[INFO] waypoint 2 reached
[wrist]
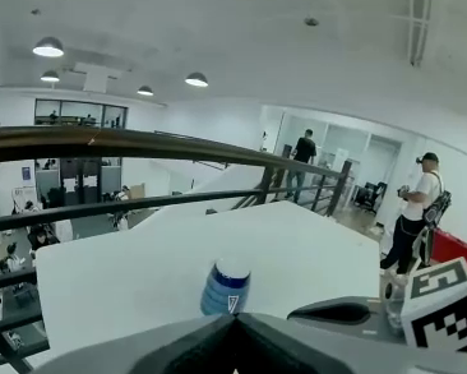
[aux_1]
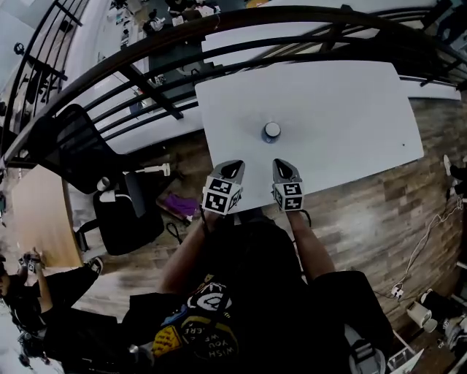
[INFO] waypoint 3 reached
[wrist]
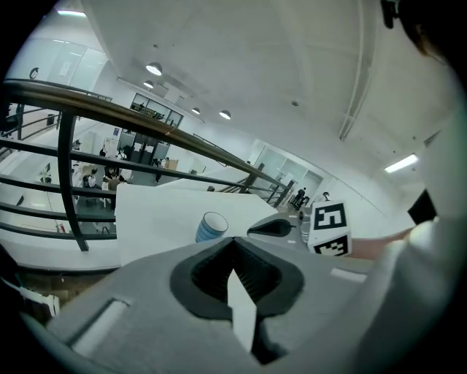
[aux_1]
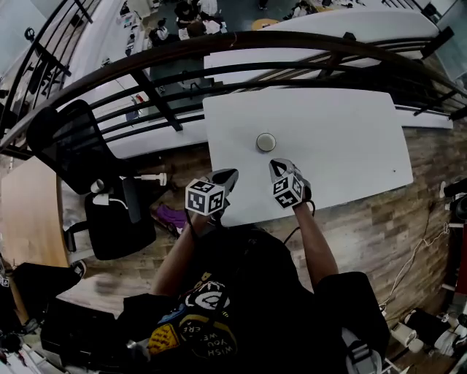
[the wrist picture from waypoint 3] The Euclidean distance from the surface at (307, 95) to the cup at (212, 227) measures 397.0 centimetres.
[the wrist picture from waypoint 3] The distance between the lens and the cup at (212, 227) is 28.1 centimetres.
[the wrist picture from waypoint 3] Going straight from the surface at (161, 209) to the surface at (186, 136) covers 37.3 centimetres.
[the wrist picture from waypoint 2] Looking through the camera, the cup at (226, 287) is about 25.7 centimetres away.
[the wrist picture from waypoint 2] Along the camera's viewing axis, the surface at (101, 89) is 491.8 centimetres out.
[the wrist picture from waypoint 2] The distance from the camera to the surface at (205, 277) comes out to 37.5 centimetres.
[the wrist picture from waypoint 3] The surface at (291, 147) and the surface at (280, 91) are 203.3 centimetres apart.
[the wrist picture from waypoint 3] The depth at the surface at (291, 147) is 378.5 centimetres.
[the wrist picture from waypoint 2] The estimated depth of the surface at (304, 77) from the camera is 382.9 centimetres.
